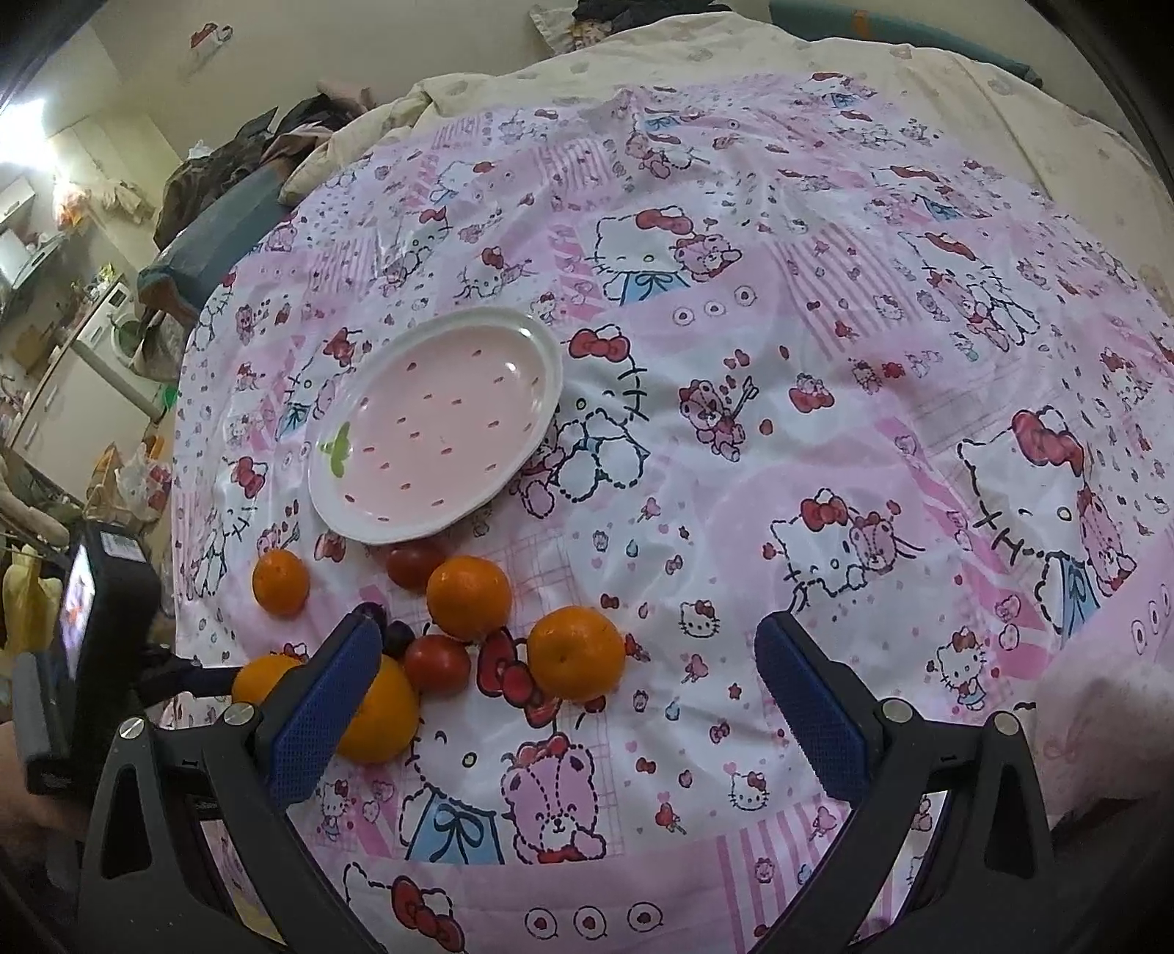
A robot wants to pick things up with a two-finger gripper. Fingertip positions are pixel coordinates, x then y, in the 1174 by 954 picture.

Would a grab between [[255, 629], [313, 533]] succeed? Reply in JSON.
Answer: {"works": true}

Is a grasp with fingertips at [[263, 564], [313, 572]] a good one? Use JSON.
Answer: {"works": true}

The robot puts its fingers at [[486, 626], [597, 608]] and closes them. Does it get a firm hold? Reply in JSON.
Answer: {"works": false, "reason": "finger_hits_object"}

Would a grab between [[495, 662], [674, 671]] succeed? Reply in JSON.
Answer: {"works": true}

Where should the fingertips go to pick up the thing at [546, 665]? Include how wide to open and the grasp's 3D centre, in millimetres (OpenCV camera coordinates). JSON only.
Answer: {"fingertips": [[553, 720], [606, 592]], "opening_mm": 64, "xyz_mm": [5, 76, 195]}

